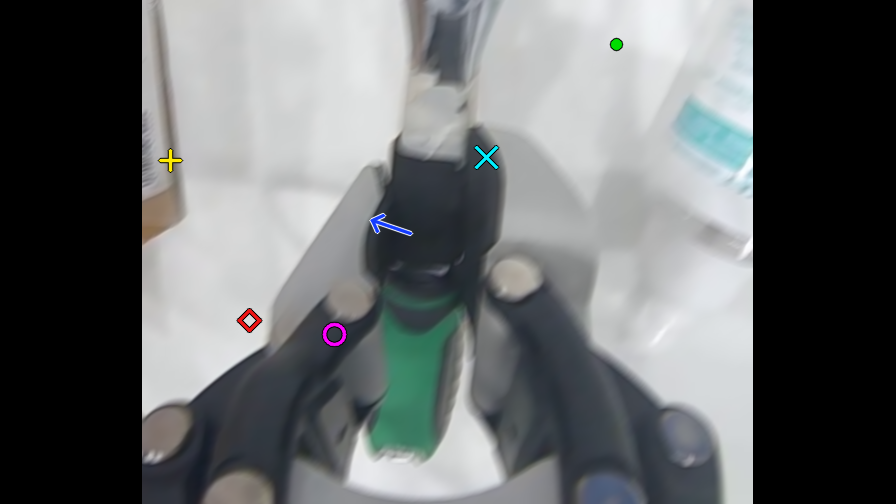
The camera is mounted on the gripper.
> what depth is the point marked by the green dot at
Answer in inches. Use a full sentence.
The image puts the point marked by the green dot at a depth of 5.4 inches.
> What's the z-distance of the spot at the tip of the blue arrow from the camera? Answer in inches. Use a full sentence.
The spot at the tip of the blue arrow lies at roughly 4.3 inches from the camera.
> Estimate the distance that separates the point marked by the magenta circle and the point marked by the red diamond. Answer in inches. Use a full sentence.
The straight-line distance between the point marked by the magenta circle and the point marked by the red diamond is 8.2 inches.
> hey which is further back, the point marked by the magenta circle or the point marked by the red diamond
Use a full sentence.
In this photo, of the point marked by the magenta circle and the point marked by the red diamond, the more distant one is the point marked by the red diamond.
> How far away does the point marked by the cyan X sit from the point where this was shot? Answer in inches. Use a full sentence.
Looking through the camera, the point marked by the cyan X is about 4.3 inches away.
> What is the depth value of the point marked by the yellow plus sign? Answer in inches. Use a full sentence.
Measured from the camera, the point marked by the yellow plus sign is 9.3 inches away.
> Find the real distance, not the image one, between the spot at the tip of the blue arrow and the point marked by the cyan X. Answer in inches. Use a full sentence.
The spot at the tip of the blue arrow and the point marked by the cyan X are 1.1 inches apart.
